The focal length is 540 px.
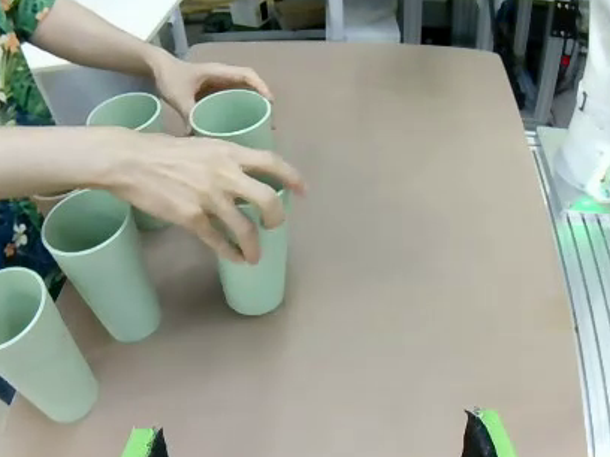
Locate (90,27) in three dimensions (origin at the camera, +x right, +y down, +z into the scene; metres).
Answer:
(-0.278, -0.272, 0.647)

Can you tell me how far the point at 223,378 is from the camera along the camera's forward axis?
533 mm

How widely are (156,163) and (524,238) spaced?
465 millimetres

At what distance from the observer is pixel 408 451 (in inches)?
18.43

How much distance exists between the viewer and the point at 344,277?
2.026 feet

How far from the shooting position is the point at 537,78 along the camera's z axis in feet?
7.833

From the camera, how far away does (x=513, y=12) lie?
241.8 centimetres

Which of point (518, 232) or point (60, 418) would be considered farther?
point (518, 232)

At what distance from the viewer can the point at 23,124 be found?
62.1cm

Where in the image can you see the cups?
(256, 269)

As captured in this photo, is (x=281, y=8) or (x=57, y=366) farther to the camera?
(x=281, y=8)

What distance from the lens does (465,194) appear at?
0.707 meters

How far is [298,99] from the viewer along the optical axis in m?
0.884

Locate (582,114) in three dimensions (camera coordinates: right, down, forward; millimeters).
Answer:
(480, -203, 844)

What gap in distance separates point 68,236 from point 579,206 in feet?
2.680

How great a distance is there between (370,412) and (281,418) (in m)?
0.085

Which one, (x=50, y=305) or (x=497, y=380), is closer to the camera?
(x=50, y=305)

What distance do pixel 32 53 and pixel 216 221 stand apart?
104.0 centimetres
